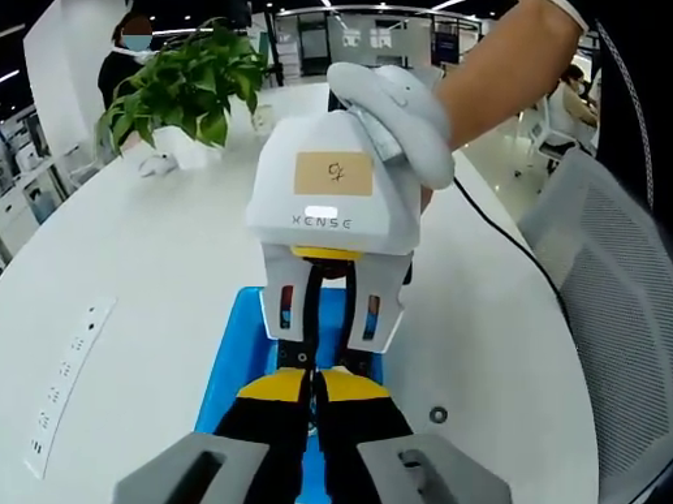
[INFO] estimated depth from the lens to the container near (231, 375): 0.190 m
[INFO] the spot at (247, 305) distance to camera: 0.229 m
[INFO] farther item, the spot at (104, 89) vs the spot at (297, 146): The spot at (104, 89)
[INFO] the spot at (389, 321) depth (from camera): 0.154 m
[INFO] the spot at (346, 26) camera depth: 4.533 m
